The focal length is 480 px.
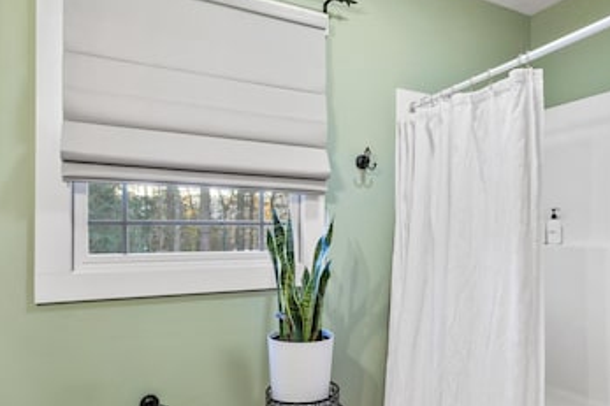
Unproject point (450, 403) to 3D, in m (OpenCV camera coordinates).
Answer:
(0.54, 0.74, 1.64)

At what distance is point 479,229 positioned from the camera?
1589 mm

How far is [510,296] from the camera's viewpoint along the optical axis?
1.42 metres

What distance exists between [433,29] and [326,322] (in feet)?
4.72

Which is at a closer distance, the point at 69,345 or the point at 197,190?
the point at 69,345

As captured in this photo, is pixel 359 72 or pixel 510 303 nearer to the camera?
pixel 510 303

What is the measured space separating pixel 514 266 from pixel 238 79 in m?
1.17

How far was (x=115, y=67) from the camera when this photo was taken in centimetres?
167

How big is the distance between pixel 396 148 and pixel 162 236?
103cm

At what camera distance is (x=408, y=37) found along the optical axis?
2.18 meters

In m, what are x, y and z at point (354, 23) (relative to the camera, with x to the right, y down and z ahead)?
(0.22, -0.74, 2.07)

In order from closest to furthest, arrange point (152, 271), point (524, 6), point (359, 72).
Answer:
point (152, 271), point (359, 72), point (524, 6)

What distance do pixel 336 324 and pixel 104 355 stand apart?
2.78ft

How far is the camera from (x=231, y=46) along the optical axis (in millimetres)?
1827

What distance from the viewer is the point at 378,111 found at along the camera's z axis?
209 cm

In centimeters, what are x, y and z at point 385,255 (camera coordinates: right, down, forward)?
(37, 24, 207)

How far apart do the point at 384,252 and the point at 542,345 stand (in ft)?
2.73

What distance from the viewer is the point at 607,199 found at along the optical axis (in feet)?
6.56

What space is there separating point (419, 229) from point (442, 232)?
119 mm

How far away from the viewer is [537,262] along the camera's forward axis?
4.57 ft

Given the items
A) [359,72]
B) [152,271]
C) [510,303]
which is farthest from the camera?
[359,72]

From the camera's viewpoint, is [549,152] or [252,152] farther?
[549,152]

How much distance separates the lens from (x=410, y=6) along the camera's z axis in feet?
7.23
